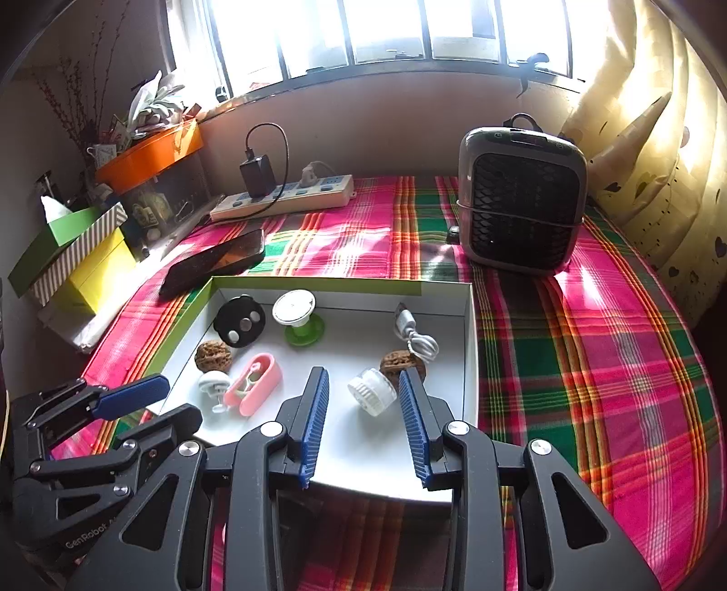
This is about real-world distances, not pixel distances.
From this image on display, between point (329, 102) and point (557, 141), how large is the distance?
42.8 cm

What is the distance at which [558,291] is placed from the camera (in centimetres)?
22.0

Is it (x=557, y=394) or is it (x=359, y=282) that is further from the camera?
(x=359, y=282)

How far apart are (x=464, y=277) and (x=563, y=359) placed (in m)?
0.121

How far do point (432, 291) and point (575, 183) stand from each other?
0.152 m

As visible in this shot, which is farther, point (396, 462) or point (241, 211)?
point (241, 211)

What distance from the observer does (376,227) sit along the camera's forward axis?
34.0 cm

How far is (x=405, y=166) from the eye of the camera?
1.584 ft

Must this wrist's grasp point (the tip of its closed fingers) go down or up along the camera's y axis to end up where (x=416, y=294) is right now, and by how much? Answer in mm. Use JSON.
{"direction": "up", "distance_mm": 45}

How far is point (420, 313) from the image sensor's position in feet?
0.733

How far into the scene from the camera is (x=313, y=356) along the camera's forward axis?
0.211m

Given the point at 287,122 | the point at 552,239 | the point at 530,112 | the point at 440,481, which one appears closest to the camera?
the point at 440,481

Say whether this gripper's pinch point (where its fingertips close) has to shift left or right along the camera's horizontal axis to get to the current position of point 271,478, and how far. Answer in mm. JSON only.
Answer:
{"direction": "left", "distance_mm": 27}

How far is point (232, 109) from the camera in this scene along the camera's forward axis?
1.496ft

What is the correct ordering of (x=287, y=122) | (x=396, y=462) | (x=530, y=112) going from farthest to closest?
(x=287, y=122)
(x=530, y=112)
(x=396, y=462)

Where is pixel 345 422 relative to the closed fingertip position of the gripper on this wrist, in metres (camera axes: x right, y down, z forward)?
(-0.012, 0.040, 0.041)

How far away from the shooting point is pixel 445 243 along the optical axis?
0.972 ft

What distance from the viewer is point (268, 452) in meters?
0.070

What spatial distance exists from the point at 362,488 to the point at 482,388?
10.3cm

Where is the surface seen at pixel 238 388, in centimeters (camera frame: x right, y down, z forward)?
(-8.9, 6.0, 18.2)

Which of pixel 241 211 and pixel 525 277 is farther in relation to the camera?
pixel 241 211

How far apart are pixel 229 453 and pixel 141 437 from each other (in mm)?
72

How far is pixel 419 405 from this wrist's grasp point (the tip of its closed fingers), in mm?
42

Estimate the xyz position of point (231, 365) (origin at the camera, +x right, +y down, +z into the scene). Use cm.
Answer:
(-11.0, 5.1, 21.4)

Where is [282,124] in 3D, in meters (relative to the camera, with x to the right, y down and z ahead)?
(-0.161, -0.367, 0.469)

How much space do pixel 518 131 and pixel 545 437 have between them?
23.0 cm

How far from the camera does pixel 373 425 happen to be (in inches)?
6.57
